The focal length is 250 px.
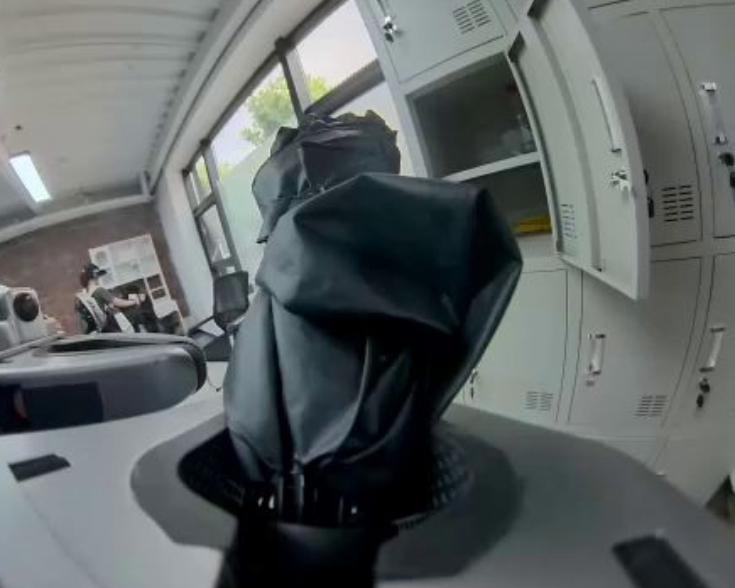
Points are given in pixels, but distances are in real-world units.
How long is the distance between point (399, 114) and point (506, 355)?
2.115ft

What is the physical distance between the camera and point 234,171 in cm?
224.2

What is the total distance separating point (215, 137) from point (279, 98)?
50.05 inches

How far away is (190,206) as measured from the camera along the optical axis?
9.557 ft

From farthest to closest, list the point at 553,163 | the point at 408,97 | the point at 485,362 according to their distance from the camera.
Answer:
the point at 485,362
the point at 408,97
the point at 553,163

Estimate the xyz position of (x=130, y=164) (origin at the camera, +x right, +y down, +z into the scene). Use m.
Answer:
(-3.335, -1.773, 2.404)

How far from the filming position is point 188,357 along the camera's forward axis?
0.094 metres

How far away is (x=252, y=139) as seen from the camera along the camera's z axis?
6.290ft

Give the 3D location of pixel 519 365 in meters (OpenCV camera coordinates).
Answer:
(0.380, 0.184, 0.603)

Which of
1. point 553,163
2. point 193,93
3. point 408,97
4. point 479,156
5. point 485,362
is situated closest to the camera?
point 553,163

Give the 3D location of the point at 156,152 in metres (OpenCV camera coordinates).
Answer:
(-2.819, -1.858, 2.400)

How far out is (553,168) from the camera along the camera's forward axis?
395mm

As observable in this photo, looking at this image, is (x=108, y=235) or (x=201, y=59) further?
(x=108, y=235)

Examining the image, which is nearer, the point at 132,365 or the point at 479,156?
the point at 132,365

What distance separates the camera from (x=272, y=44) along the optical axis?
131.0cm

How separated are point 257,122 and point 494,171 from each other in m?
2.178

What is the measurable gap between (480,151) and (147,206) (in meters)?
4.601

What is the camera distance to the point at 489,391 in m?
0.680

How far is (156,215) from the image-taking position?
3157 millimetres

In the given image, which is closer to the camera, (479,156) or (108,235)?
(479,156)

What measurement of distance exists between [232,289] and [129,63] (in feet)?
7.171

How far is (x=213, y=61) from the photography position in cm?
130.1

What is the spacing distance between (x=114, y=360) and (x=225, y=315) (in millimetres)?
2268
